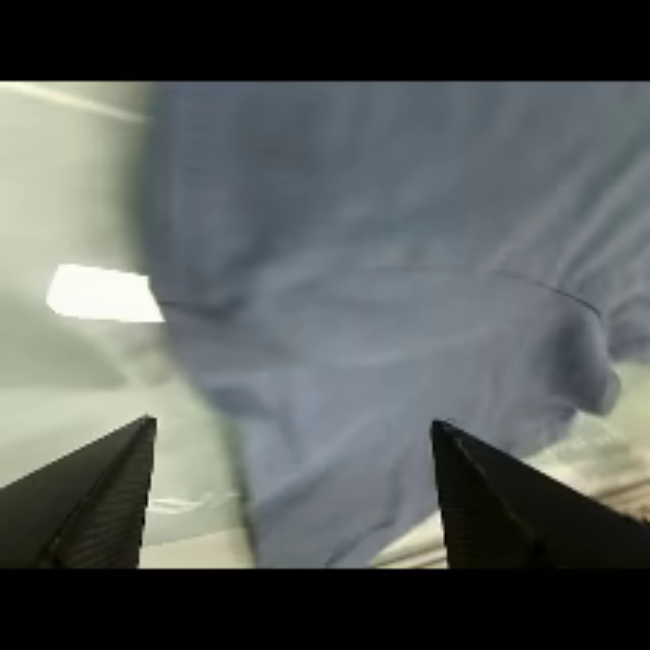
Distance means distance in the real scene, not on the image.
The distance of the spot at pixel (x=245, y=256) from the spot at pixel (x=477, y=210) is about 3 in.
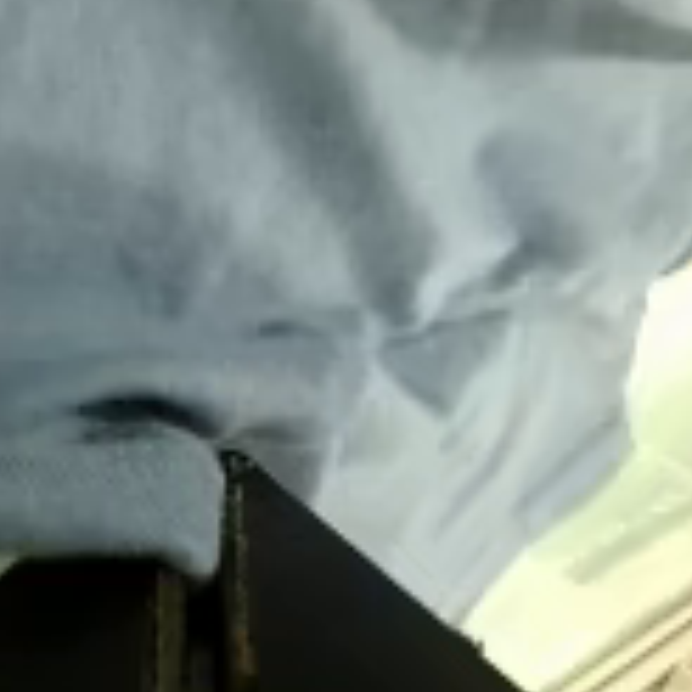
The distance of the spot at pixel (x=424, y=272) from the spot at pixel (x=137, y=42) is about 3 in.
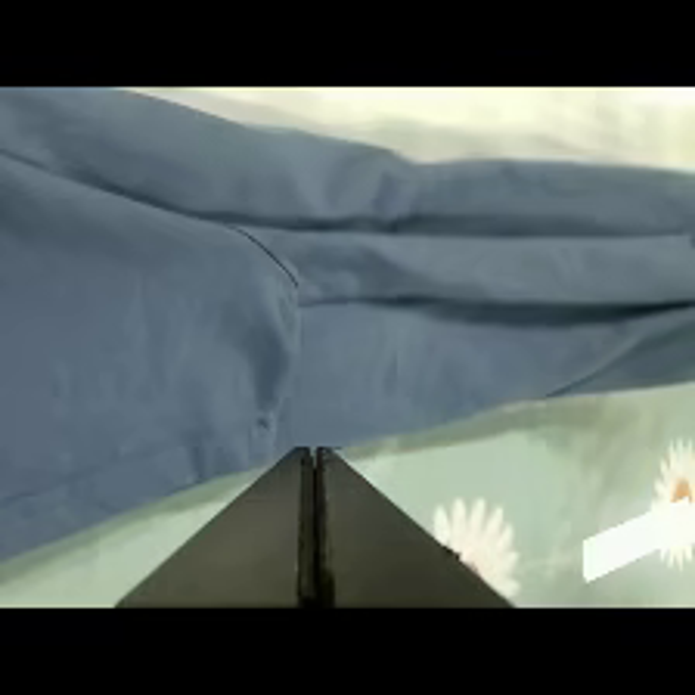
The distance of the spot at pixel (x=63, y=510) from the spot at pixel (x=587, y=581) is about 16 in.
